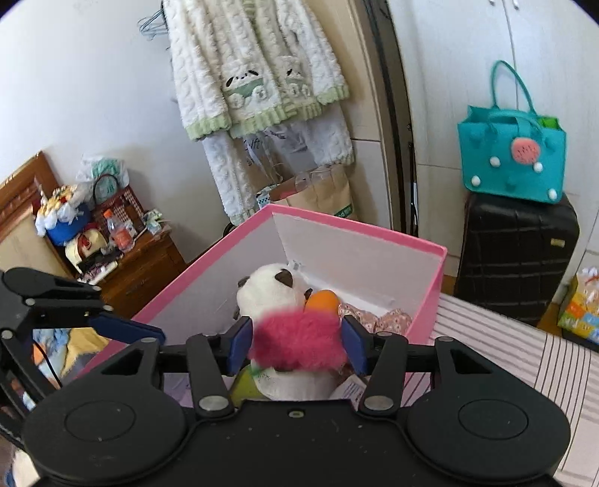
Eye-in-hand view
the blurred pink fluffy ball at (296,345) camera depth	13.4 centimeters
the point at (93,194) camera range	91.2 centimeters
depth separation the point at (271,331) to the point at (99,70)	64.1 centimeters
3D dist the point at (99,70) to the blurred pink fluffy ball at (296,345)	139.3 centimeters
